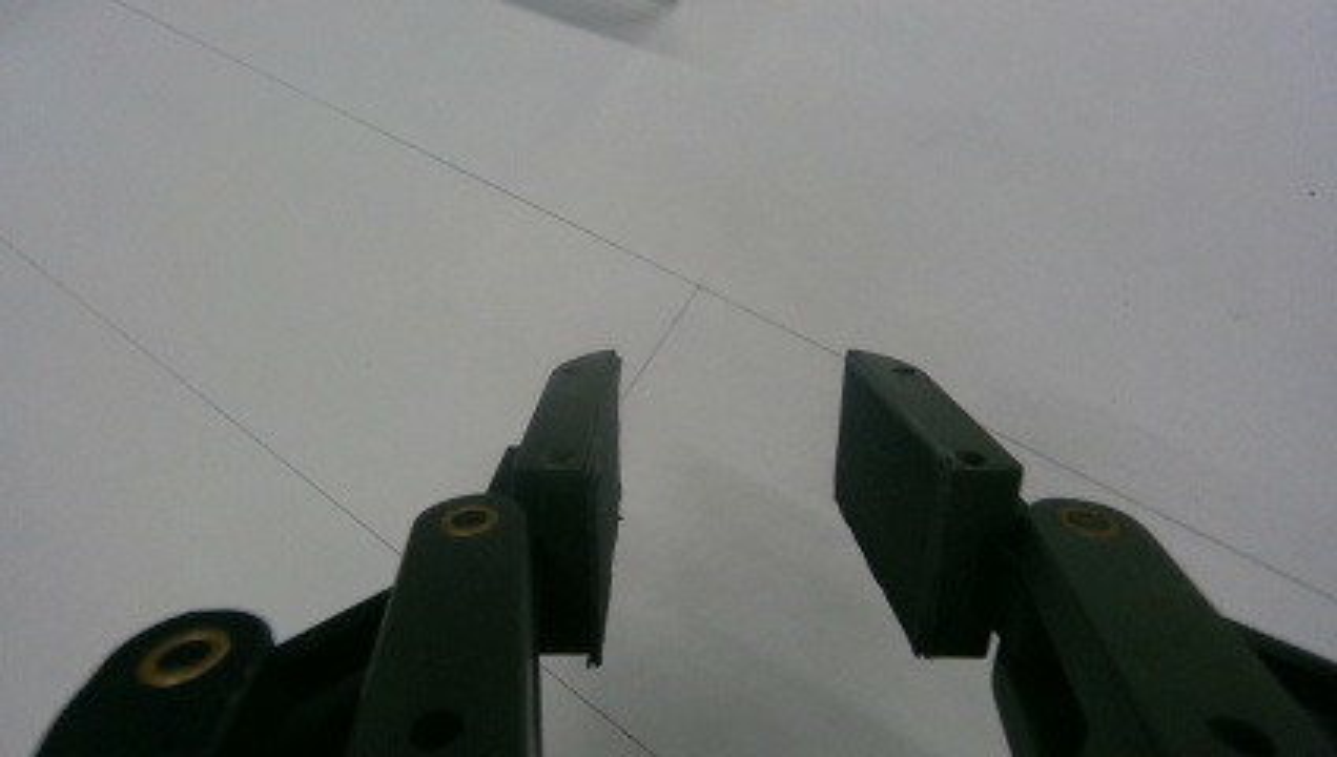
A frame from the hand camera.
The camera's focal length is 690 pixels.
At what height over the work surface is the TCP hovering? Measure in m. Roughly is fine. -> approximately 0.04 meters
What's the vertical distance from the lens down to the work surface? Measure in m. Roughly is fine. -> approximately 0.15 meters
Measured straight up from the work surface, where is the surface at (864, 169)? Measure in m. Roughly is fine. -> approximately 0.00 meters
